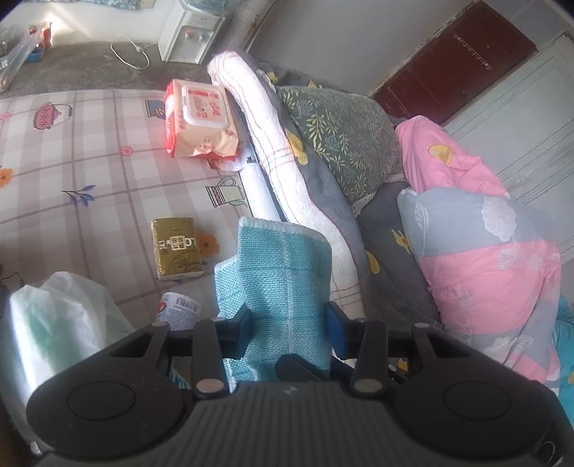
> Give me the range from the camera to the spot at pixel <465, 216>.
46 centimetres.
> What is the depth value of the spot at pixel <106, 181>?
30 centimetres.
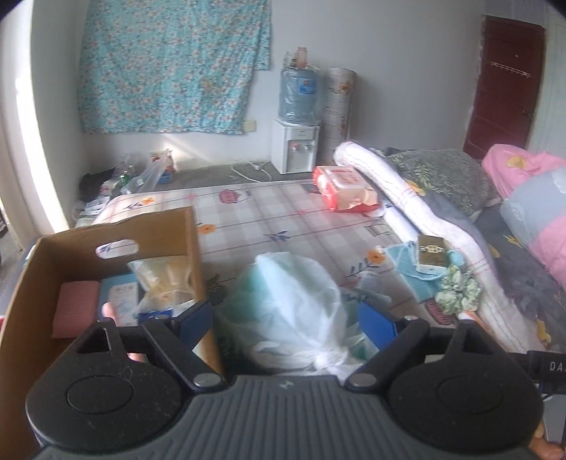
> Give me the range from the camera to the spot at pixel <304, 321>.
25 centimetres.
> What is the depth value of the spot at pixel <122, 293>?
35 centimetres.
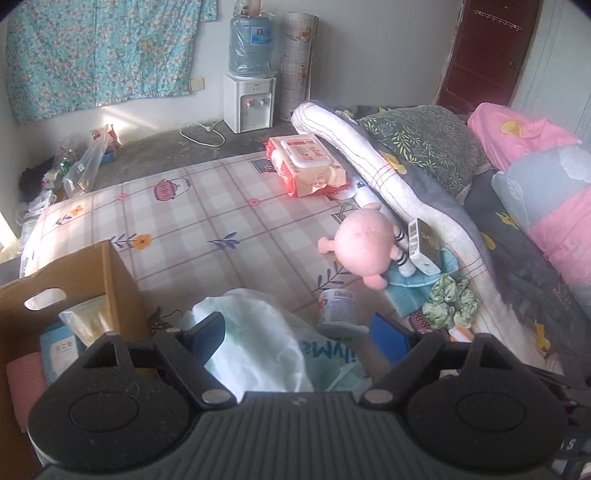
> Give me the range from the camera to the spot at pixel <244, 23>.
108 centimetres.
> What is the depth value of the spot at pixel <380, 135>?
53 centimetres.
